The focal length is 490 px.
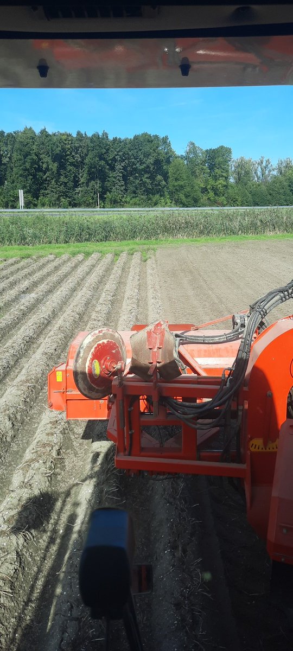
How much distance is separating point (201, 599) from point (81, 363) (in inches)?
80.7

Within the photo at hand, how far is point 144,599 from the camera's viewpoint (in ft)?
12.2

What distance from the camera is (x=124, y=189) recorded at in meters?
48.6

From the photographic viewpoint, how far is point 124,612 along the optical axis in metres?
1.24

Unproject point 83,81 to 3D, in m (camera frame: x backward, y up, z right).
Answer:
(-2.49, 1.24, -0.32)

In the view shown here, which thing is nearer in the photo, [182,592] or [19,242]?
[182,592]

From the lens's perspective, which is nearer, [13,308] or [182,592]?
[182,592]

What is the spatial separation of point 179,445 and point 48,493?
1650mm

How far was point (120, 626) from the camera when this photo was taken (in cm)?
351

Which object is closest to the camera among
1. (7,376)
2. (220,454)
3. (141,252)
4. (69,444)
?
(220,454)

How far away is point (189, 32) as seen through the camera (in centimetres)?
207

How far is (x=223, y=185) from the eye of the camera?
1987 inches

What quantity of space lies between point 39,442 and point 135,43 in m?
4.76

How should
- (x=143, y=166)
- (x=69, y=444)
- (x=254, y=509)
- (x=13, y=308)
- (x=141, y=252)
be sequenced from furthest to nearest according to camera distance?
(x=143, y=166) → (x=141, y=252) → (x=13, y=308) → (x=69, y=444) → (x=254, y=509)

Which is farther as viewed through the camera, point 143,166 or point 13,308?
point 143,166

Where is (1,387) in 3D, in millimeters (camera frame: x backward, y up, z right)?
(-7855, -998, -2332)

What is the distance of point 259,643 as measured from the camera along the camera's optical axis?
10.4 feet

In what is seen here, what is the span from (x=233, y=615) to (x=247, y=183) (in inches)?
1989

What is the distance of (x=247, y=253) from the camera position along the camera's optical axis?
21.4 m

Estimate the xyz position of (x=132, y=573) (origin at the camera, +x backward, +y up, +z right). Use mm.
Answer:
(-1270, -644, -37)

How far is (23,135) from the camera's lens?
4856cm

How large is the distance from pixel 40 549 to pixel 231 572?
1.69m

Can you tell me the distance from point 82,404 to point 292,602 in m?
2.49
